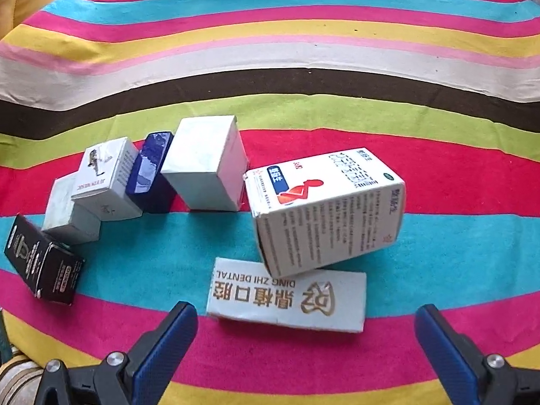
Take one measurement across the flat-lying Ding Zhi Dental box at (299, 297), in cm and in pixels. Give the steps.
Real size ≈ 7.8 cm
Edges: (209, 288), (366, 304)
Size in the image = √((366 - 209)² + (304 - 288)²) = 158 px
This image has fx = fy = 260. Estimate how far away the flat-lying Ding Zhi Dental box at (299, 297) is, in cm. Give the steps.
Depth = focal length · real size / size in the image = 260 · 7.8 / 158 = 12.8 cm
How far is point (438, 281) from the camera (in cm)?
14.4
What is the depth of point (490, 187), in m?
0.17
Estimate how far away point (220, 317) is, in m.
0.12
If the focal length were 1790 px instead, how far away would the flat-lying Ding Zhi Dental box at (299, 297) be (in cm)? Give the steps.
Depth = focal length · real size / size in the image = 1790 · 7.8 / 158 = 88.4 cm
